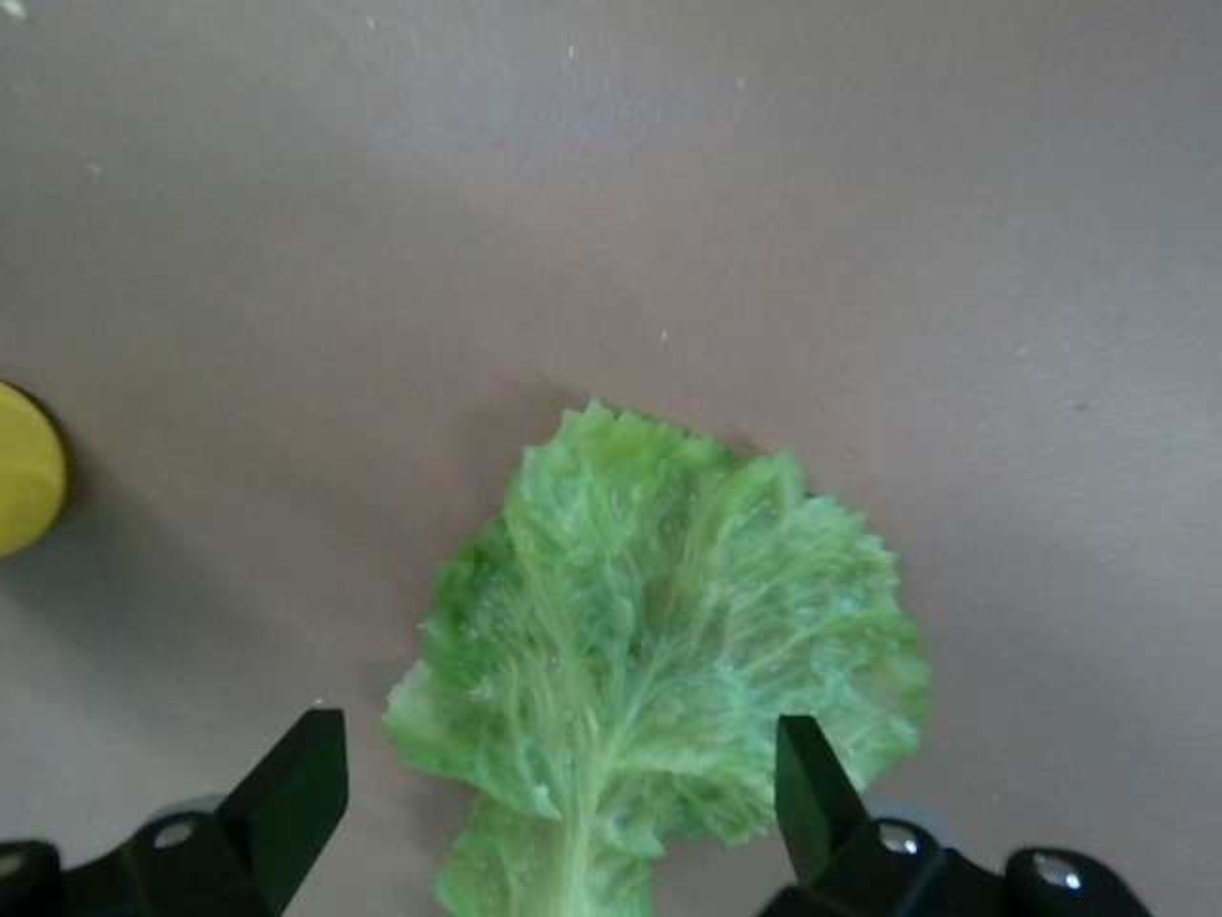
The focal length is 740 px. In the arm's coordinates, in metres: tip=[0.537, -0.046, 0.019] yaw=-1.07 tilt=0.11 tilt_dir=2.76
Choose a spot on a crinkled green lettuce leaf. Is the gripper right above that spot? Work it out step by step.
Crinkled green lettuce leaf: at (659, 597)
Where the gripper would land: (567, 728)
Offset right in the image ≈ 0.020 m
Offset up in the image ≈ 0.031 m
Image right, in the arm's axes = (cos(yaw), sin(yaw)) = (cos(-1.07), sin(-1.07)) = (0.480, -0.877)
Image up, in the arm's axes = (-sin(yaw), cos(yaw)) = (0.877, 0.480)
Move = offset right × image right + offset up × image up = 0.020 × (0.480, -0.877) + 0.031 × (0.877, 0.480) = (0.037, -0.003) m
Goal = tip + move = (0.537, -0.046) + (0.037, -0.003) = (0.574, -0.049) m
Length of the move = √(0.037² + (-0.003)²) = 0.037 m
Lined up (within 0.02 m)? 0.037 ≥ 0.02, so no
